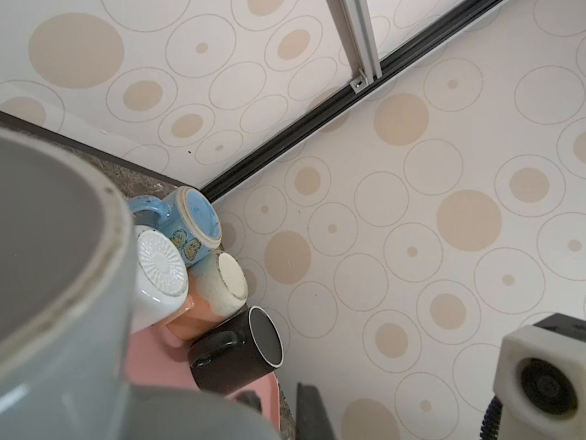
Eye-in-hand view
Seen from the camera, the point at 16,1 lies at a depth of 342 millimeters.
Seen from the camera, the point at 504,16 lies at a depth of 702 millimeters.
Seen from the camera, the point at 480,59 lies at a depth of 705 millimeters.
Seen from the camera, the point at 206,166 lies at a depth of 764 millimeters.
Seen from the camera, the point at 162,289 lies at a depth of 355 millimeters.
Seen from the camera, the point at 349,114 lies at a depth of 774 millimeters.
The point at 12,5 sits 343 millimeters from the camera.
